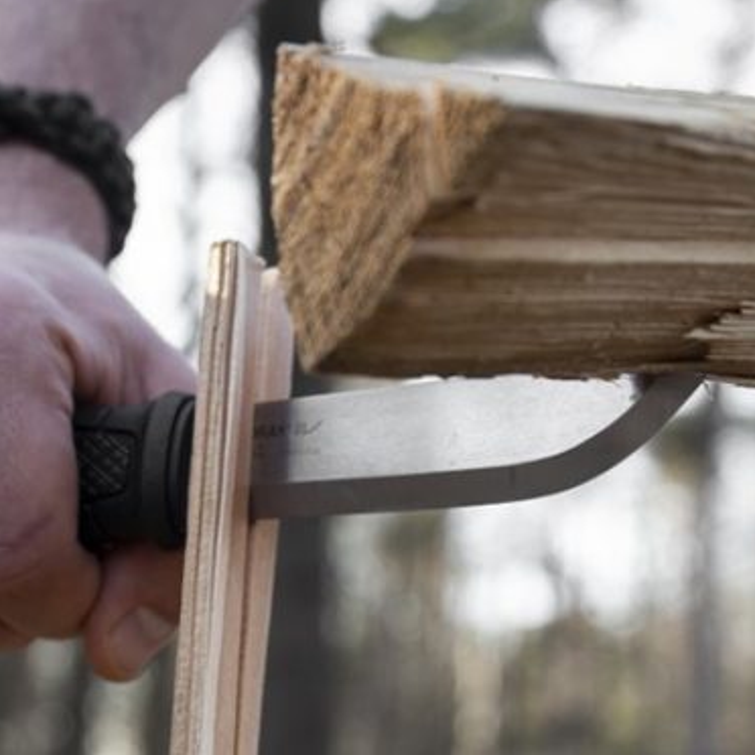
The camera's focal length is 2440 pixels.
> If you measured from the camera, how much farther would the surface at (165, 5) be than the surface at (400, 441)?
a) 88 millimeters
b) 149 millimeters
b
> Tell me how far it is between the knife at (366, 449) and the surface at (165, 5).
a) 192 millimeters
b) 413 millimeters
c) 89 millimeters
a
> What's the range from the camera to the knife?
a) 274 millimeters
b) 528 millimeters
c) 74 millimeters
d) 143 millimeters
b
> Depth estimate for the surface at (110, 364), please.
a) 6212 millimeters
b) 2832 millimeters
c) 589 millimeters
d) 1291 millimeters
c
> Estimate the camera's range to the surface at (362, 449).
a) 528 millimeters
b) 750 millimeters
a
